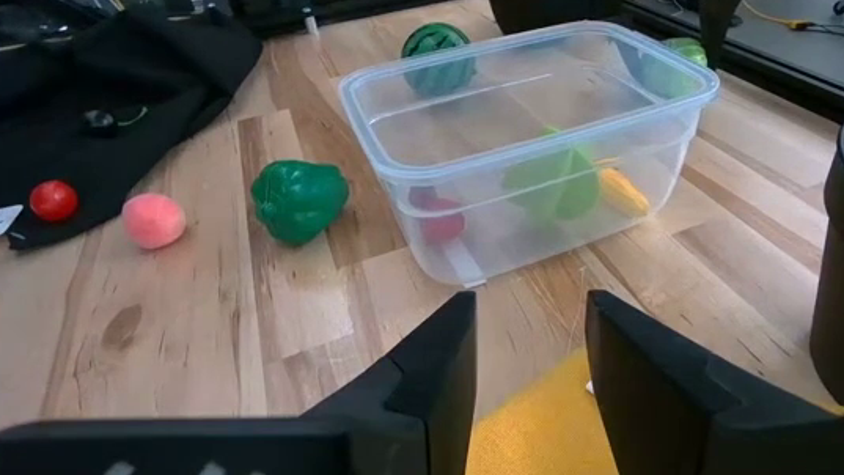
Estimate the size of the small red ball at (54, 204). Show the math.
True size ~ 2.7 cm
Edges: (54, 180), (54, 220)
Apparent size = 220 - 180 = 40 px
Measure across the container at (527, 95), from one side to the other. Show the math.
True size ~ 13.2 cm
Edges: (509, 36), (585, 243)
Apparent size = sqrt((585 - 509)**2 + (243 - 36)**2) = 221 px
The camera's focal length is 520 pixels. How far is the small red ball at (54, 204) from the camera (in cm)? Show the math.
Distance = focal length * true size / apparent size = 520 * 2.7 / 40 = 35.1 cm
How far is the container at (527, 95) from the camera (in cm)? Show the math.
Distance = focal length * true size / apparent size = 520 * 13.2 / 221 = 31.1 cm
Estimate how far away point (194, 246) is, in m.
0.311
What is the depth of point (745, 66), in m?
0.458
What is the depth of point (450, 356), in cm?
7.5
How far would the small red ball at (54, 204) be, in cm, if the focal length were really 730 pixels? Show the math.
Distance = focal length * true size / apparent size = 730 * 2.7 / 40 = 49.3 cm
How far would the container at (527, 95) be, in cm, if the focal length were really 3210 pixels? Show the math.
Distance = focal length * true size / apparent size = 3210 * 13.2 / 221 = 191.7 cm
